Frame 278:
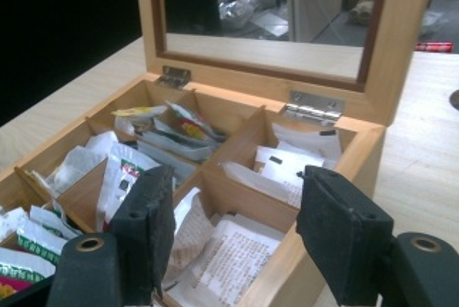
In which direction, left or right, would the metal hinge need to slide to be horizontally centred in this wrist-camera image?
Left
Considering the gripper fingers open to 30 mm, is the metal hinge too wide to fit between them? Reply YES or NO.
NO
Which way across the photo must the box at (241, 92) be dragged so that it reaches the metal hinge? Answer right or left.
Right
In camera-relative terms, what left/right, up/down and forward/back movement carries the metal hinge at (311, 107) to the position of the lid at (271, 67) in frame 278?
23 mm to the left, 33 mm up, 20 mm forward
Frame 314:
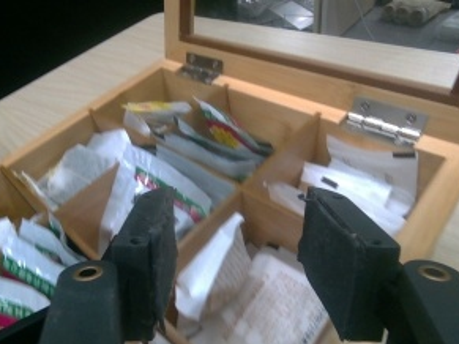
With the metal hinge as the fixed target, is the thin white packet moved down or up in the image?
Up
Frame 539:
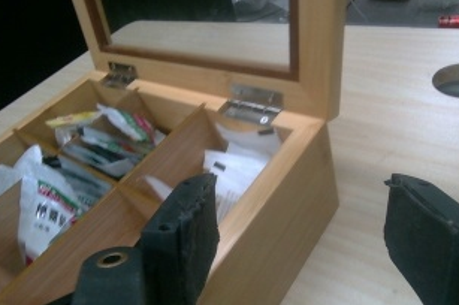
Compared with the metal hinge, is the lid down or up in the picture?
Up
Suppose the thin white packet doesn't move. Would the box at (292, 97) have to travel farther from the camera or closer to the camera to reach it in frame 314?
Closer
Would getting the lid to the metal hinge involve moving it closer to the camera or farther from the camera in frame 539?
Closer
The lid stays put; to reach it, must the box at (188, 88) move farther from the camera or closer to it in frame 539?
Farther
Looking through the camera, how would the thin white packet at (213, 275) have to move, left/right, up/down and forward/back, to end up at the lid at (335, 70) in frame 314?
70 mm to the right, 102 mm up, 57 mm forward
